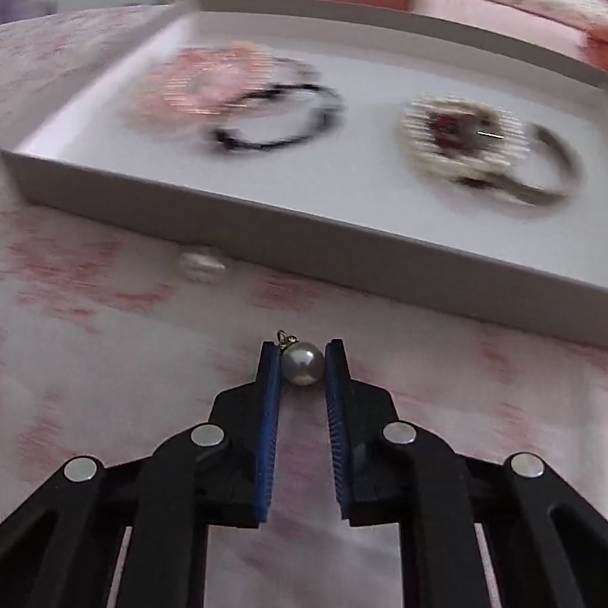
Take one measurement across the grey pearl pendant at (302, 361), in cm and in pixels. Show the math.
Physical span: about 1.4 cm
Opposite edges: (302, 341), (302, 387)
Apparent span = 387 - 341 = 46 px
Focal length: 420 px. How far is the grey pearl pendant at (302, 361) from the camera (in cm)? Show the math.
Distance = focal length * physical span / apparent span = 420 * 1.4 / 46 = 12.8 cm
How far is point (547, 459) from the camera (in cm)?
10.2
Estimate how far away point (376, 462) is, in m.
0.072
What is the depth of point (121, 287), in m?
0.145
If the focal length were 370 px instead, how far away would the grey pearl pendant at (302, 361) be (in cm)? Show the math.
Distance = focal length * physical span / apparent span = 370 * 1.4 / 46 = 11.3 cm
